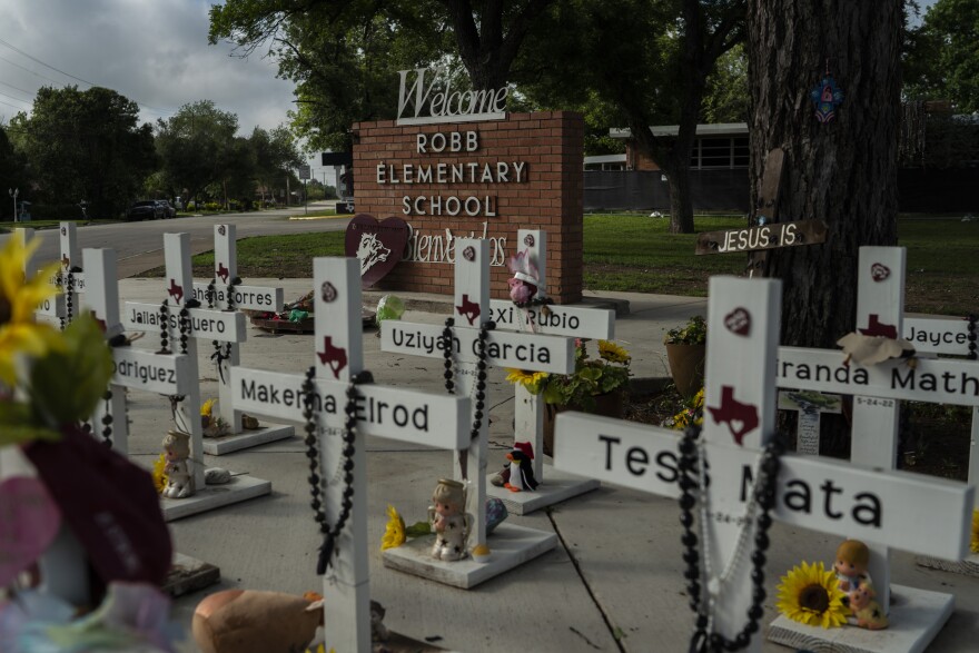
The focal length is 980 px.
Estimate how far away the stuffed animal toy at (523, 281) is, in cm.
542.8
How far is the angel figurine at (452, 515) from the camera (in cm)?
433.2
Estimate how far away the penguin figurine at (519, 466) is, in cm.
543.0
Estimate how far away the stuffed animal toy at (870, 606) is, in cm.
368.0
